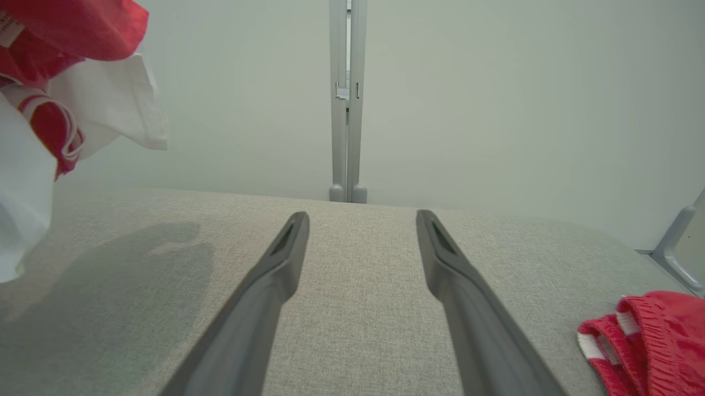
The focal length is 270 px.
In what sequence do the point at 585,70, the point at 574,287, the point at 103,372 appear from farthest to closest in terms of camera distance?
the point at 585,70, the point at 574,287, the point at 103,372

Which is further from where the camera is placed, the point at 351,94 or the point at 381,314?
the point at 351,94

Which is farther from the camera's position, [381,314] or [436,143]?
[436,143]

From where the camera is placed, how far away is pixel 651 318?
17.9 cm

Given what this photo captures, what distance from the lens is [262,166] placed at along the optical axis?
608mm

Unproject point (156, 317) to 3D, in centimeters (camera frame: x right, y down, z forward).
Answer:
(-15.8, 9.7, 21.5)

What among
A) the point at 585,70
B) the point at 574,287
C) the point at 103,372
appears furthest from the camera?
the point at 585,70

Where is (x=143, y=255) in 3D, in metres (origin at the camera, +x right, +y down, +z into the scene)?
(-0.216, 0.061, 0.278)

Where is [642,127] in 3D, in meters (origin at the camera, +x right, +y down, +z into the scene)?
(0.632, -0.151, 0.559)

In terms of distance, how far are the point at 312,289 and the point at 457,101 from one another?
469mm

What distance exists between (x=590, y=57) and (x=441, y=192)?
1.252ft

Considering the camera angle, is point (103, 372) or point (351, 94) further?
point (351, 94)

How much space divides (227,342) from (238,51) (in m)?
0.584

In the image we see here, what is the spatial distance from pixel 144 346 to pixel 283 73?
18.98 inches

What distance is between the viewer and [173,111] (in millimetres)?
578

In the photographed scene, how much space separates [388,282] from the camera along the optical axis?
0.259 m

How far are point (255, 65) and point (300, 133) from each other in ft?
0.502

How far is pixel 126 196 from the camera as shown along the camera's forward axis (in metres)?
0.390

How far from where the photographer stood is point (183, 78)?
21.51 inches

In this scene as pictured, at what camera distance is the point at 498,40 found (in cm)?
49.0

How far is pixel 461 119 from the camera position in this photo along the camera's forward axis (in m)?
0.549

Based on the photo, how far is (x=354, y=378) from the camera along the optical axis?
0.595ft

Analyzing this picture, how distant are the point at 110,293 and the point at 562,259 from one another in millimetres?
462
